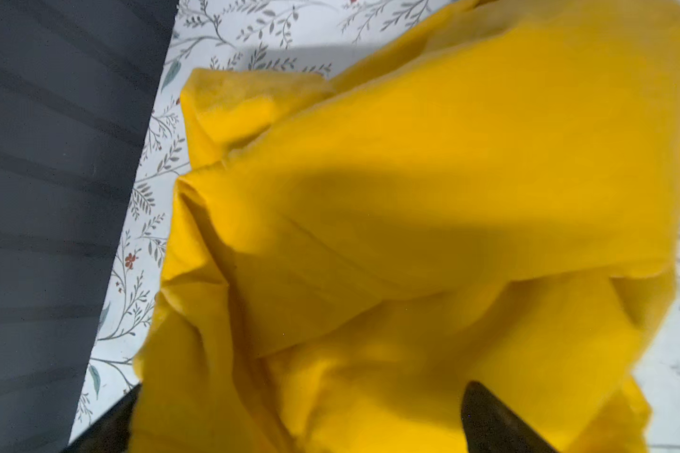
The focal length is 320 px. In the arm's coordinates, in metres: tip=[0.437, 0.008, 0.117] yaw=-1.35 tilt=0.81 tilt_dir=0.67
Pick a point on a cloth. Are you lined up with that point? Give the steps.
Cloth: at (417, 182)
Spot straight below the gripper: (346, 375)
Gap right in the picture ~ 0.036 m
Gap up in the picture ~ 0.062 m
Picture right, in the arm's axes = (cos(yaw), sin(yaw)) = (cos(-1.35), sin(-1.35)) = (0.219, -0.976)
Picture up, in the arm's axes = (-sin(yaw), cos(yaw)) = (0.976, 0.219)
Move = gap right * picture right + gap up * picture up = 0.036 * (0.219, -0.976) + 0.062 * (0.976, 0.219) = (0.068, -0.022) m
New position = tip + move = (0.437, 0.008) + (0.068, -0.022) = (0.505, -0.014) m
Length of the move = sqrt(0.068**2 + (-0.022)**2) = 0.071 m
Lined up (within 0.02 m)? 0.071 >= 0.02, so no
